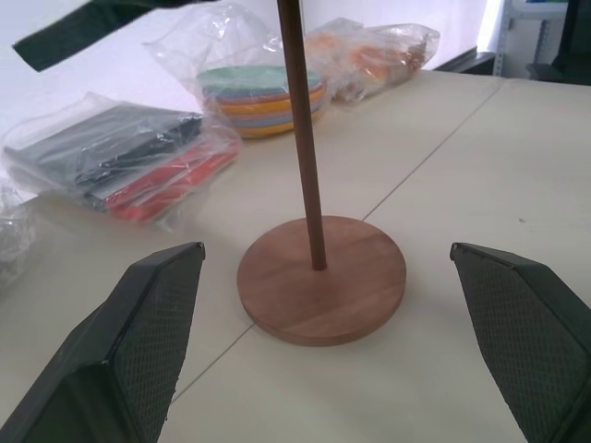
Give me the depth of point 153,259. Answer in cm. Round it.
8 centimetres
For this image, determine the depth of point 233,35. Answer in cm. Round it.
63 centimetres
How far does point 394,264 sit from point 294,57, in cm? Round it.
18 centimetres
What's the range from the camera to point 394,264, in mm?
300 millimetres
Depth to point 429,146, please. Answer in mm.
474 millimetres
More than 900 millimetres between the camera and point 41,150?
Nope
